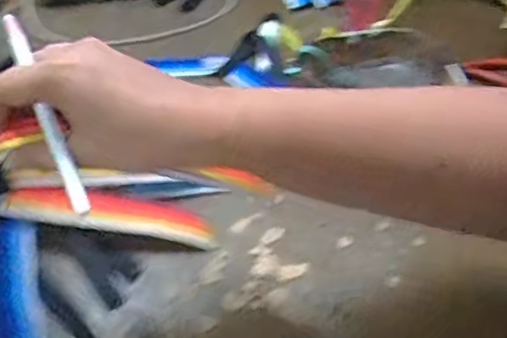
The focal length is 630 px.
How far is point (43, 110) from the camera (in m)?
0.333
